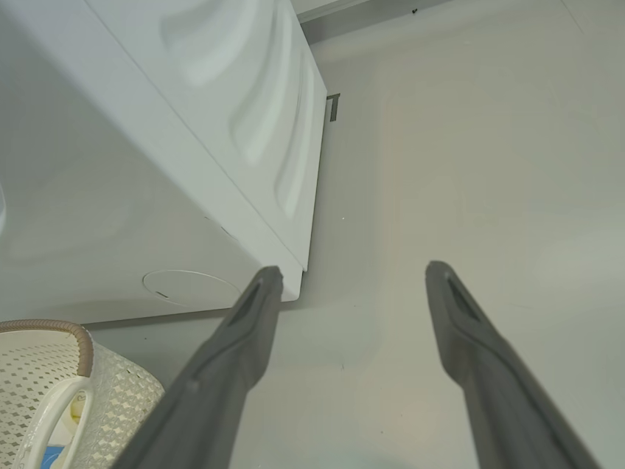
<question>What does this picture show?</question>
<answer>Two gripper fingers reach over a pale, smooth floor beside a large white appliance, with part of a perforated basket at the lower left.</answer>
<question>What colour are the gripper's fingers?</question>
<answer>The gripper's fingers are grey.</answer>
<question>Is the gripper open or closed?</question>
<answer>The gripper is open.</answer>
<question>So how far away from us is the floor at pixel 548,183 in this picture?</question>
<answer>18.2in or so.</answer>
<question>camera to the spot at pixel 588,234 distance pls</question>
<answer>That's 15.8in.</answer>
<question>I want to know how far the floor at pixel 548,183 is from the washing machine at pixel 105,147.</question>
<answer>Around 19.8in, point to point.</answer>
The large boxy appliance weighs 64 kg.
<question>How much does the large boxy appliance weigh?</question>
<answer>It weighs 64 kg.</answer>
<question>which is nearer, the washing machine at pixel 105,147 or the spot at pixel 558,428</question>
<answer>It's the spot at pixel 558,428.</answer>
